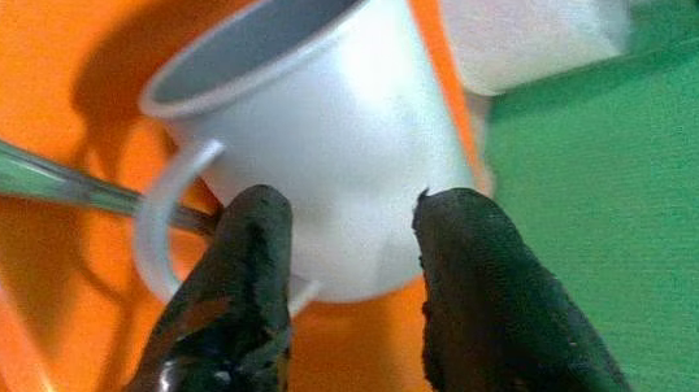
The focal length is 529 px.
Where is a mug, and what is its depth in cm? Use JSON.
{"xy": [320, 144], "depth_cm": 12.8}
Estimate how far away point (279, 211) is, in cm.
10.0
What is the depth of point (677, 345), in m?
0.223
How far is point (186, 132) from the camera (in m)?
0.127
